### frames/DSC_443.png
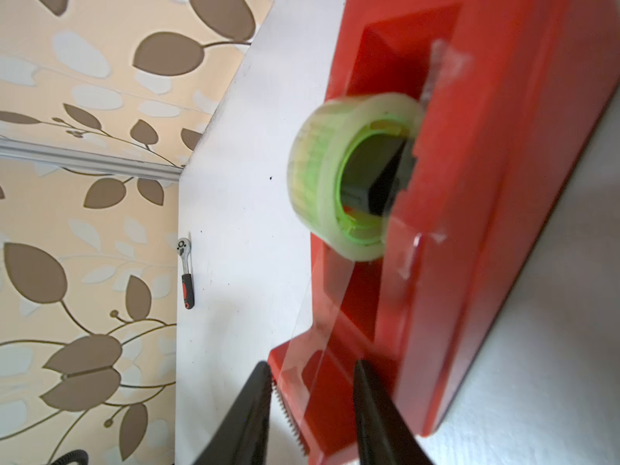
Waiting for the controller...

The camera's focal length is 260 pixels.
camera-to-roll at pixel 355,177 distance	2.7 inches.
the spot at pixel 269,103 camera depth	10.9 inches.
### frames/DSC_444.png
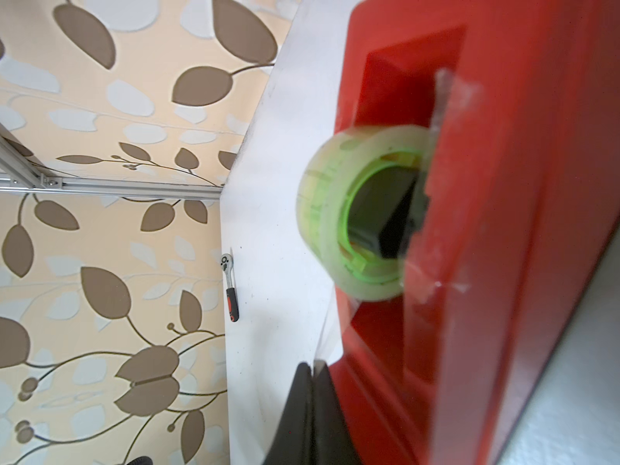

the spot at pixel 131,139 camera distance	20.9 inches.
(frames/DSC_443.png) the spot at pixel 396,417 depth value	2.6 inches.
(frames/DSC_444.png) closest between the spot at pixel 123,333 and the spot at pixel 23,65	The spot at pixel 23,65.
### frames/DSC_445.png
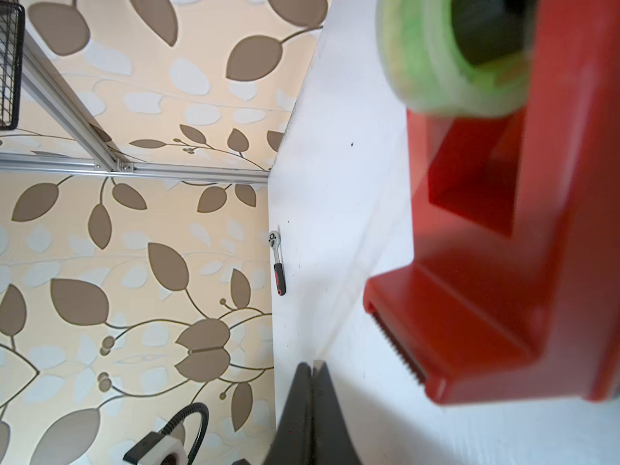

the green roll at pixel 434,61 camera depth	2.2 inches.
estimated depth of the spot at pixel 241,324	30.3 inches.
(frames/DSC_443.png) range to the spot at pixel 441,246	2.4 inches.
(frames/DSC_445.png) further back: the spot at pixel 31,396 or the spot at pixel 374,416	The spot at pixel 31,396.
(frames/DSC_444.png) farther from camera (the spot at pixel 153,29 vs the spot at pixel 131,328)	The spot at pixel 131,328.
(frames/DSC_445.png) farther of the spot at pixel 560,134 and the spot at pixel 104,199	The spot at pixel 104,199.
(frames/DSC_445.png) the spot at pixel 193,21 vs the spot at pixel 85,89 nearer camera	The spot at pixel 193,21.
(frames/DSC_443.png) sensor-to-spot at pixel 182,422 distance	22.7 inches.
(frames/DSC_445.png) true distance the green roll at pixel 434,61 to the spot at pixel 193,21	16.8 inches.
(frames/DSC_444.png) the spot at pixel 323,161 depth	2.8 inches.
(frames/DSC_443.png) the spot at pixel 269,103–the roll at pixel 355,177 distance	9.7 inches.
